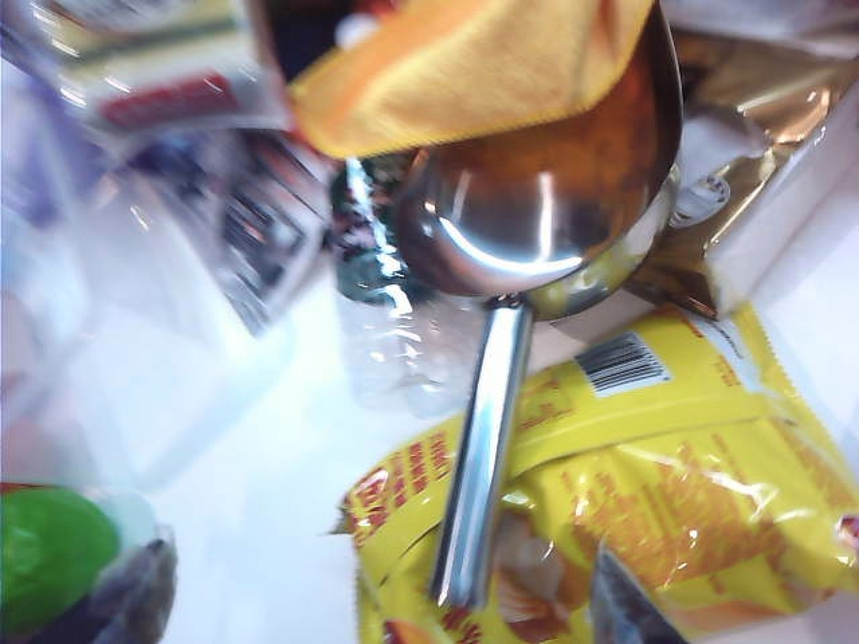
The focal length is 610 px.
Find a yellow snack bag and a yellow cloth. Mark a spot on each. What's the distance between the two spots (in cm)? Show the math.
Yellow snack bag: at (673, 446), depth ≈ 20.2 cm
Yellow cloth: at (451, 70), depth ≈ 23.9 cm
Difference across the image ≈ 15.7 cm
Depth difference = 23.9 - 20.2 = 3.7 cm
Total distance = √(difference across the image² + depth difference²) = √(15.7² + 3.7²) = 16.1 cm
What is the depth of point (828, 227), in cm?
25.9
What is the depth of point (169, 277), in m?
0.44
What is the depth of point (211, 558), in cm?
34.1
